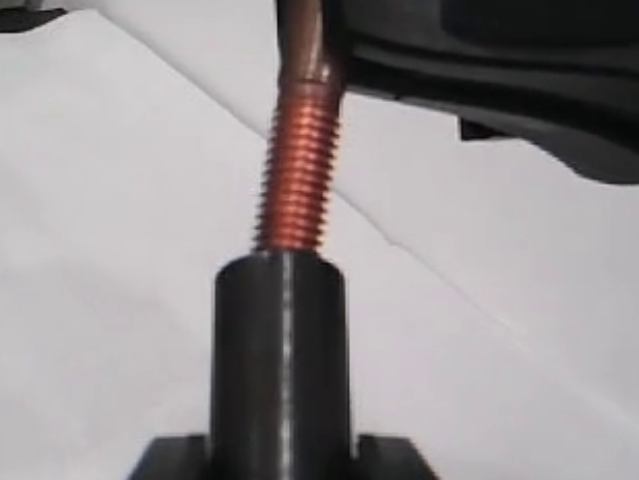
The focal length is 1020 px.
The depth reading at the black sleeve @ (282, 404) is 11.4 cm.
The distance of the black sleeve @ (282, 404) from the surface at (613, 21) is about 6.4 cm.
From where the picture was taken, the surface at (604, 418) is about 69.8 cm away.
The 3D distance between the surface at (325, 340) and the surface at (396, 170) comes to 60.7 cm.
